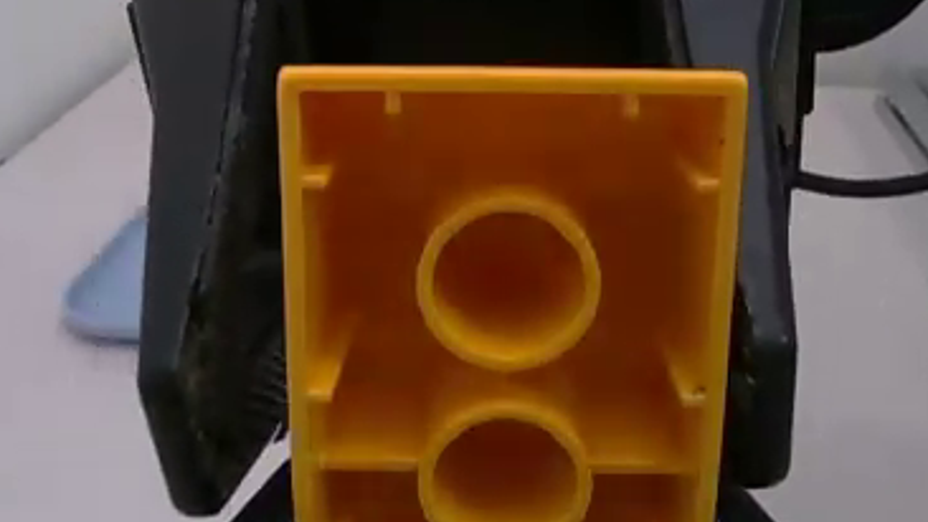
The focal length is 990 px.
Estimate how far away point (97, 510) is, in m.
0.41
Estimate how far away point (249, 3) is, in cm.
10.5
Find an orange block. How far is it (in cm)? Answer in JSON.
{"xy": [510, 234], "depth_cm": 8.0}
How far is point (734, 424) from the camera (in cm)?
8.2
